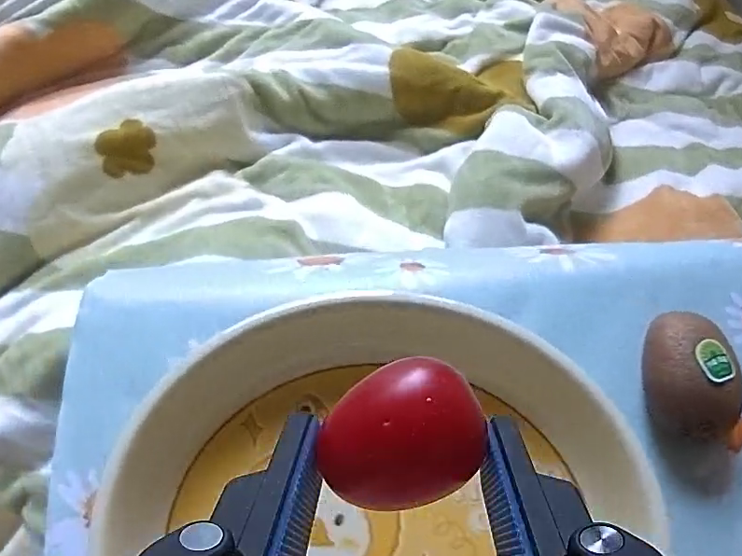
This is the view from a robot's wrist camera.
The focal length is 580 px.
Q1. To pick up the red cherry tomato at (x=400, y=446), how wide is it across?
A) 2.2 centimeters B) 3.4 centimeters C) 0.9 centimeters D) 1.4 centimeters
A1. B)

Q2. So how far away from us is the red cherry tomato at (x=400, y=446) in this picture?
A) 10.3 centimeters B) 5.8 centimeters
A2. A)

